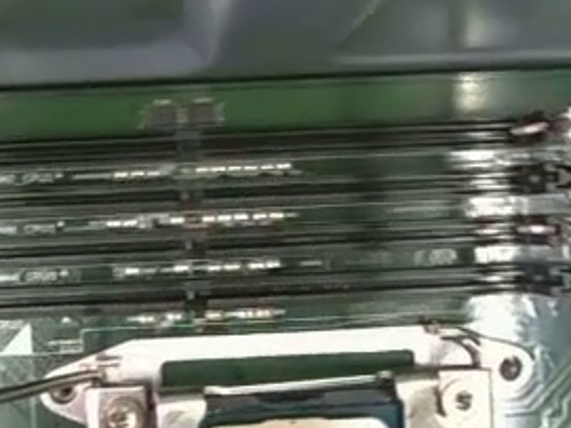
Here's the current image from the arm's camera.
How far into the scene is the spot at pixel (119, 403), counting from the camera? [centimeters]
The spot at pixel (119, 403) sits 16.8 centimeters from the camera.
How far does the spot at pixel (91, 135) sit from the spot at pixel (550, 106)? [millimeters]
The distance of the spot at pixel (550, 106) from the spot at pixel (91, 135) is about 98 millimeters.
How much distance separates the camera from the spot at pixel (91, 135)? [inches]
The camera sees the spot at pixel (91, 135) at a depth of 6.8 inches.
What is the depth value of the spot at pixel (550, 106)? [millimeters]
The estimated depth of the spot at pixel (550, 106) from the camera is 187 millimeters.
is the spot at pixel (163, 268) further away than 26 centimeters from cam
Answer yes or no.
No
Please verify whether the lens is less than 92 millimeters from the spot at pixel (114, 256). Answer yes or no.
No
